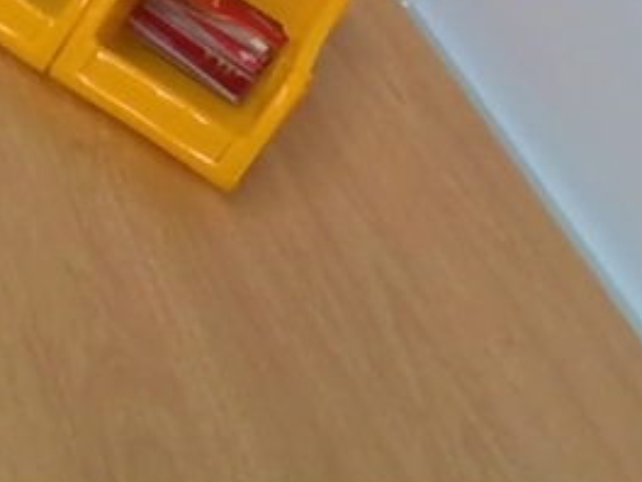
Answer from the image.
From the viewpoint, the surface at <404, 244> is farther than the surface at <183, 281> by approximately 0.097 metres.
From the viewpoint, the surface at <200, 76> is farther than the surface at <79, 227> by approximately 0.089 metres.
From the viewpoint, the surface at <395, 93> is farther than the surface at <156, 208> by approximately 0.162 metres.
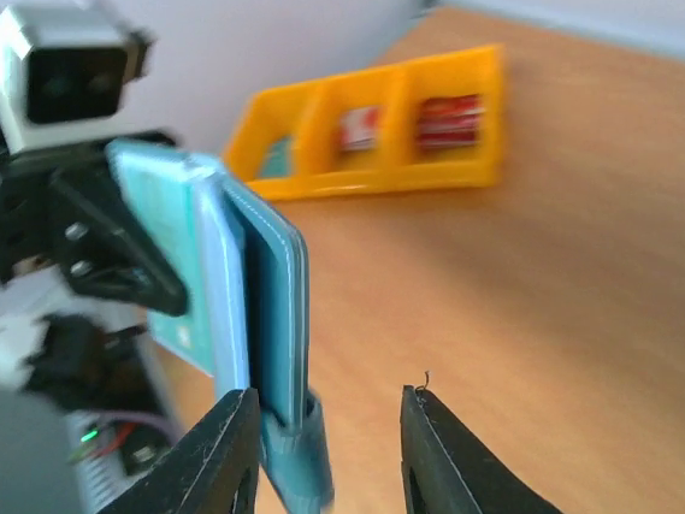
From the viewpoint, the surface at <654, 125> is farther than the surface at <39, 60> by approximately 0.342 metres.
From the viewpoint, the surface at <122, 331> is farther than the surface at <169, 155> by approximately 0.438 metres.
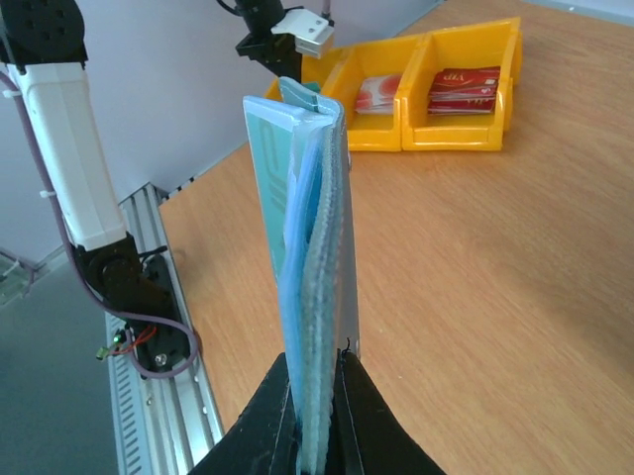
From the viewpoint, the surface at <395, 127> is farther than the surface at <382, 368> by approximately 0.115 metres.
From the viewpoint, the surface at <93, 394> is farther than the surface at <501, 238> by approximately 0.103 metres.
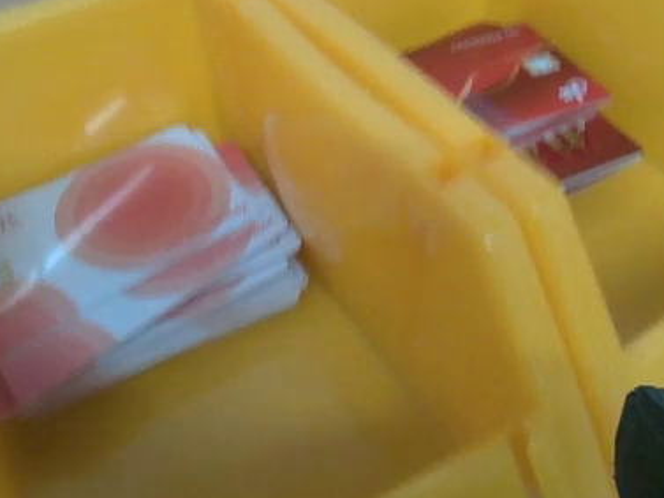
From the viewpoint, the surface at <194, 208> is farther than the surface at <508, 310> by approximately 0.073 metres.
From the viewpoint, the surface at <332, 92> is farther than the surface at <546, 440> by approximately 0.021 metres.
